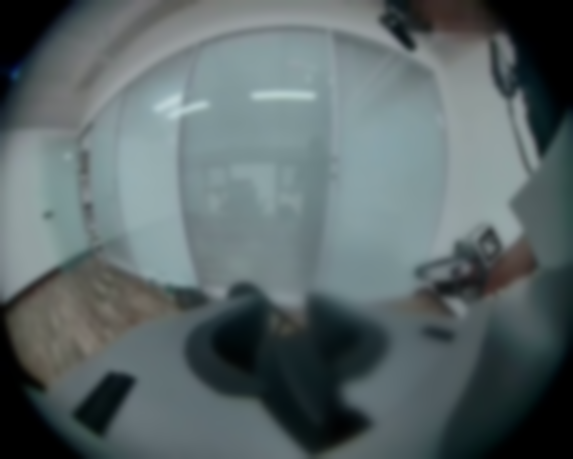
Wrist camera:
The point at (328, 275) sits 106.0 cm from the camera.
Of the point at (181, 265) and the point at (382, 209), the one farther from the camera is the point at (181, 265).
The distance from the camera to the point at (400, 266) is 102.8 cm.
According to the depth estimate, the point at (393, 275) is 105.5 cm from the camera.
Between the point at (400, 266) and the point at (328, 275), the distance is 71.6 cm.
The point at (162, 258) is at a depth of 106.8 cm.
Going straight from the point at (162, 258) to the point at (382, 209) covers 201.5 cm.
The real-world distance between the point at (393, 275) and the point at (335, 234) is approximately 77.1 cm.
